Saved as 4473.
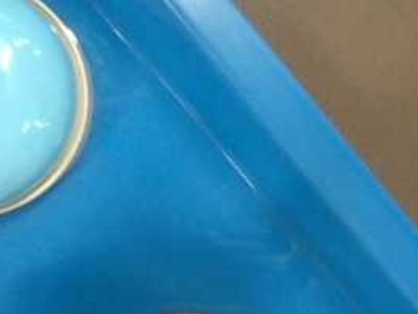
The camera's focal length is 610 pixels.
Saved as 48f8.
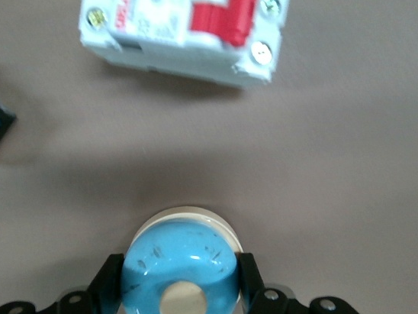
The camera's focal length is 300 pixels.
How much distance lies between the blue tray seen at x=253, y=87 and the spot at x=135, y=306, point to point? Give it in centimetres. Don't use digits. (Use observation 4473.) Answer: eight centimetres
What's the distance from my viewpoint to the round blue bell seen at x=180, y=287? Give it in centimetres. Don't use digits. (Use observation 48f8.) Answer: twelve centimetres
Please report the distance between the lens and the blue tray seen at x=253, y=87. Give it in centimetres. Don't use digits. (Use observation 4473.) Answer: fourteen centimetres
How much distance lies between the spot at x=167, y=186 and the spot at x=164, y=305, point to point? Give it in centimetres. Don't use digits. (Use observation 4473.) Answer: four centimetres
